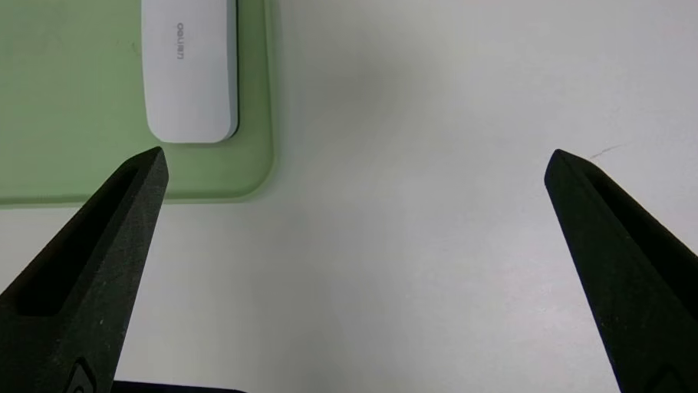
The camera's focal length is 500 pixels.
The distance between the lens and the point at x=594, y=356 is 32 cm.
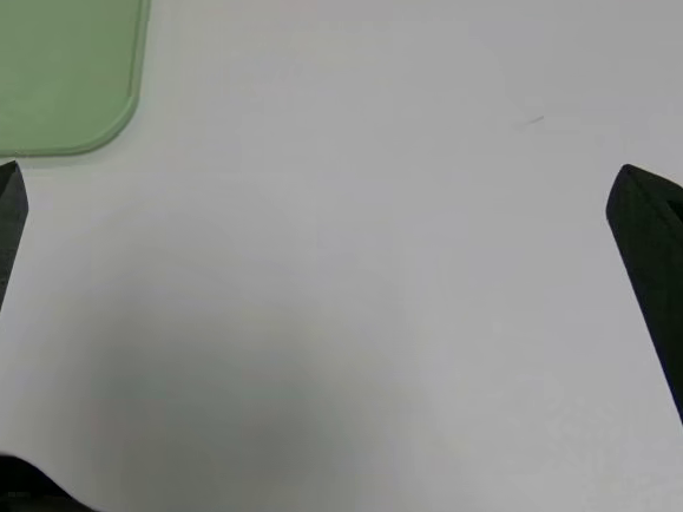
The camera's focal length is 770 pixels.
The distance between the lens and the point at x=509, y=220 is 36 cm.
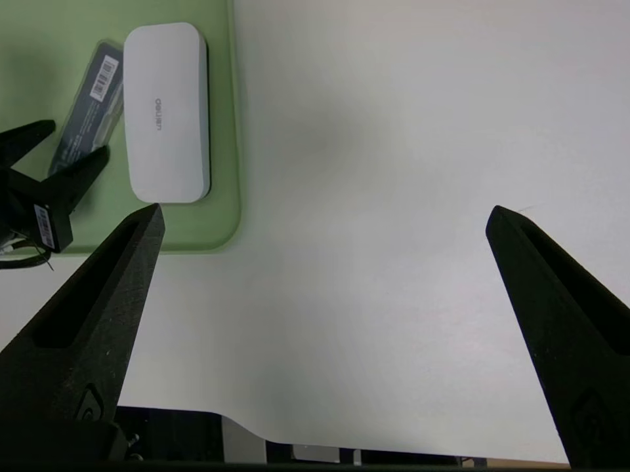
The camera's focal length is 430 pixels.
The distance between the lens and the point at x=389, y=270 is 33 cm.
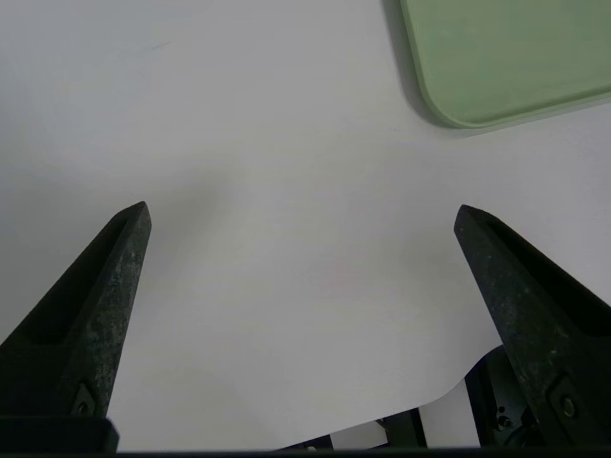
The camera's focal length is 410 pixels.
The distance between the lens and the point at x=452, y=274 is 27 cm.
